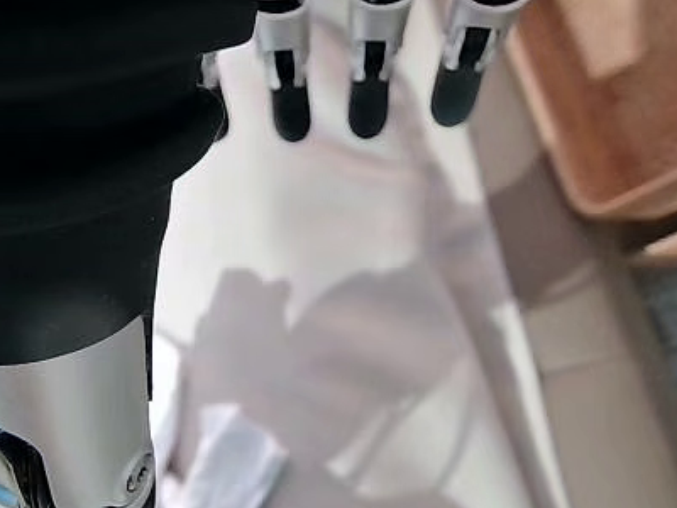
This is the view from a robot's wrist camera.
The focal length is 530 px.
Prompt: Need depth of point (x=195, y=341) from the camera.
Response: ~0.444m

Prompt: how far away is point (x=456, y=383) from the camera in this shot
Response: ~0.418m

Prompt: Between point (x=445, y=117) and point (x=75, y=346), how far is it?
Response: ~0.143m

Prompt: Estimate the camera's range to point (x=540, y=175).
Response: ~0.498m

